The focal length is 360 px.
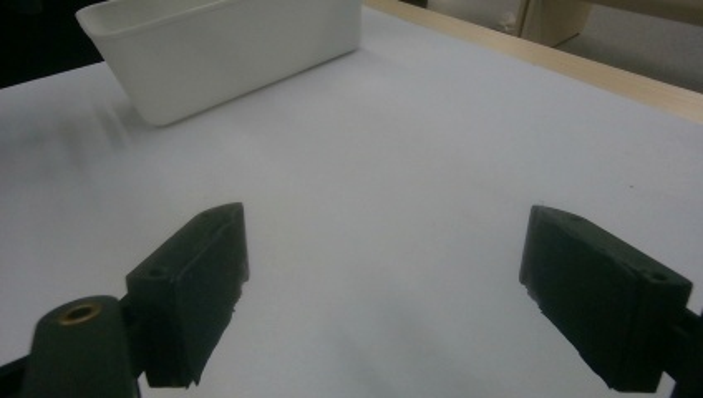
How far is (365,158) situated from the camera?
297 mm

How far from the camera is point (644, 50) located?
1.804 m

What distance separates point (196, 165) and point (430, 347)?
23.5cm

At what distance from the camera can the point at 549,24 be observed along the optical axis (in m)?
1.800

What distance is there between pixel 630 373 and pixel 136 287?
92 mm

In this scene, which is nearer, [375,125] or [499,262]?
[499,262]

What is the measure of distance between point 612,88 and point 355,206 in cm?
32.9

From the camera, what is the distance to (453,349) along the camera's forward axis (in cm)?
18.5

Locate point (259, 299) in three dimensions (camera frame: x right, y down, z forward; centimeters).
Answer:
(-5.4, 5.9, 21.3)

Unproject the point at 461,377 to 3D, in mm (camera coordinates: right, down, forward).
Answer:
(54, 87, 175)

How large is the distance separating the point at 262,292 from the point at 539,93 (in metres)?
0.312

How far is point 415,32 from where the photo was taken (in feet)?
1.529

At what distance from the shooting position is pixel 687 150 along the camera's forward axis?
0.278 meters

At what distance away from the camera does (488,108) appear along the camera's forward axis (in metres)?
0.334

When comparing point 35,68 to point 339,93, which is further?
point 35,68

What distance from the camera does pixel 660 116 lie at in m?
0.309

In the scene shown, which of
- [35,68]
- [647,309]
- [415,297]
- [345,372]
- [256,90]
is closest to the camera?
[647,309]

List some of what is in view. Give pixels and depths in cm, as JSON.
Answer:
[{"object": "bin", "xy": [224, 50], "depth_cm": 33.8}]
